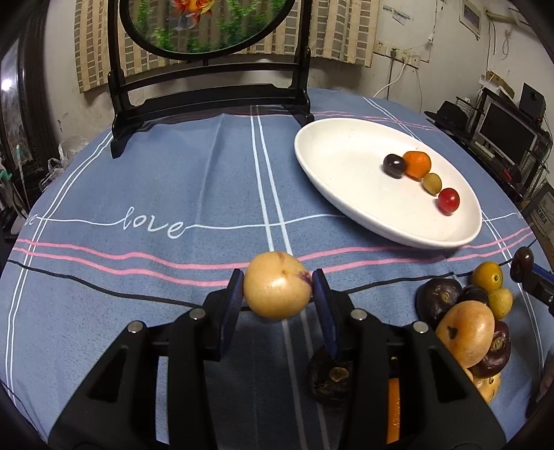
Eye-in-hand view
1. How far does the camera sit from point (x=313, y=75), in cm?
Looks like 85.6 cm.
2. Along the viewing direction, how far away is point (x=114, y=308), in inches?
It's about 4.5 in away.
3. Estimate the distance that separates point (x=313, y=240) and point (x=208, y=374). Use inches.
~5.1 in
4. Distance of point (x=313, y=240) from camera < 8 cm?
no
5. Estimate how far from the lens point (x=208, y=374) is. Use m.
Maybe 0.098 m.
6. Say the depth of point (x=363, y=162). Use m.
Roughly 0.261 m from the viewpoint.
